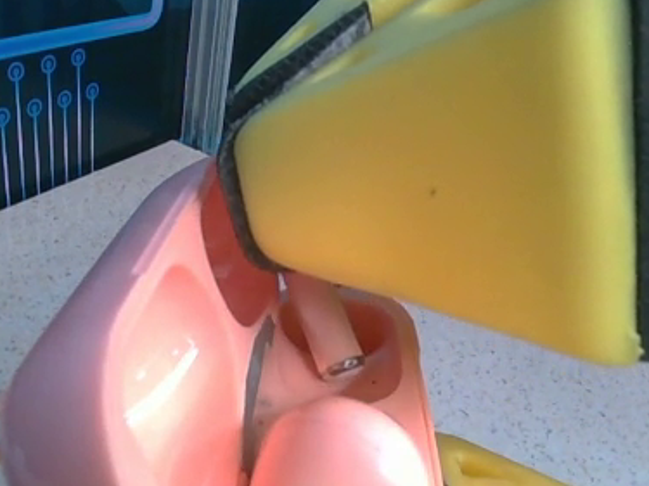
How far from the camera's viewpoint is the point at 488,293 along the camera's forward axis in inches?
2.38

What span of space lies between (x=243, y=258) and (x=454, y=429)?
452 millimetres

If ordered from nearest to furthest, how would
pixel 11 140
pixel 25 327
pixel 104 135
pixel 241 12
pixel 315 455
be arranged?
pixel 315 455
pixel 25 327
pixel 11 140
pixel 104 135
pixel 241 12

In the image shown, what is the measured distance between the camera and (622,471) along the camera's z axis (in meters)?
0.490

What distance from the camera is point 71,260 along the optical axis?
584 mm

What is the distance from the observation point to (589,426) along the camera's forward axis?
0.525 m

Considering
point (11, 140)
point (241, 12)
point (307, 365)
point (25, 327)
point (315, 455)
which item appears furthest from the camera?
point (241, 12)

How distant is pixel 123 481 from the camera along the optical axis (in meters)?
0.043

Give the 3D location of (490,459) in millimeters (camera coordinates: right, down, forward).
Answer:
(19, 25, 78)

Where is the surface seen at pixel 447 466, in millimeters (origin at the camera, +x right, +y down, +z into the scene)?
(14, 25, 75)

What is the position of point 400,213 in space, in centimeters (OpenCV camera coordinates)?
(0.7, -0.3, 6.1)

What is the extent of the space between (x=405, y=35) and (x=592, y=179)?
2.1 cm

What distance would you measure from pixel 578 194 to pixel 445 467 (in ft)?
0.119

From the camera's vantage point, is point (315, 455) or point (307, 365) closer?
point (315, 455)

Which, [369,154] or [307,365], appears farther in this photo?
[307,365]

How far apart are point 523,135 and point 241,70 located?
0.795 metres

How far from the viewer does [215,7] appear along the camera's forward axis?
769 mm

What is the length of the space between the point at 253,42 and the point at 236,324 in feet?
2.508

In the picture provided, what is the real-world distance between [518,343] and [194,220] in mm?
570

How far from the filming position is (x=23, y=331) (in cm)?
49.9

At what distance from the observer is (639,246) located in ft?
0.180

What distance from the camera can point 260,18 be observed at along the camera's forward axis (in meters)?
0.774

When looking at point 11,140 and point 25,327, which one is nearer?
point 25,327
